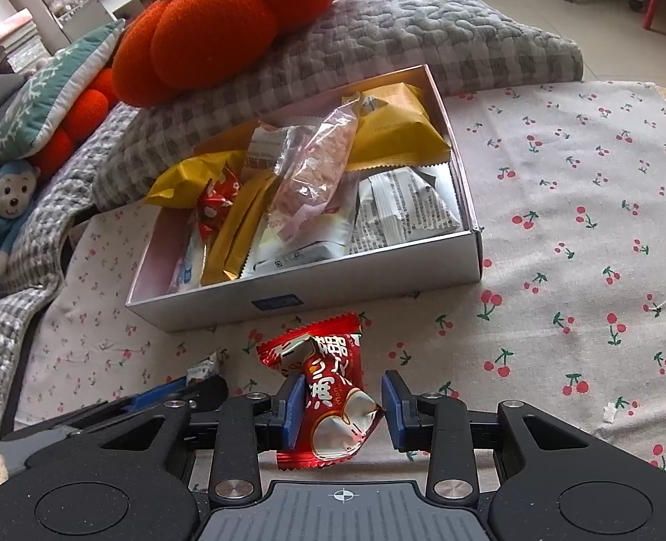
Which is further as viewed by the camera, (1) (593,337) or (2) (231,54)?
(2) (231,54)

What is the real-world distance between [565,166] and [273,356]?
0.784 feet

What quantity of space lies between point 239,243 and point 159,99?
0.939ft

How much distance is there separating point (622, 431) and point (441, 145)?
200 millimetres

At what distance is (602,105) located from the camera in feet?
0.805

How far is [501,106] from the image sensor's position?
0.286 metres

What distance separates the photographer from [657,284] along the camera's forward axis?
0.158 m

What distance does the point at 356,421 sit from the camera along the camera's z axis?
0.389 ft

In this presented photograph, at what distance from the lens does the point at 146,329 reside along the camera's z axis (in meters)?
0.309

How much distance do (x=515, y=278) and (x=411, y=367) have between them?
8.0 centimetres

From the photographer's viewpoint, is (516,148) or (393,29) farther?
(393,29)

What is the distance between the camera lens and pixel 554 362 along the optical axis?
16.6cm

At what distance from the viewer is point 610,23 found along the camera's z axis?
85.1cm

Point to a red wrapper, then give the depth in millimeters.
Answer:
(329,394), 123 millimeters

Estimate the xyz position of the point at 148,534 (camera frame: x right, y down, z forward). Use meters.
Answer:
(-0.028, 0.039, 0.041)

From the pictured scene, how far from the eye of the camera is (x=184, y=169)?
0.282 metres

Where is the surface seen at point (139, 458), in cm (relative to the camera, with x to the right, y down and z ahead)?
(-3.9, 3.6, 6.0)

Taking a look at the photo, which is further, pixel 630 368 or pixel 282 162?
pixel 282 162
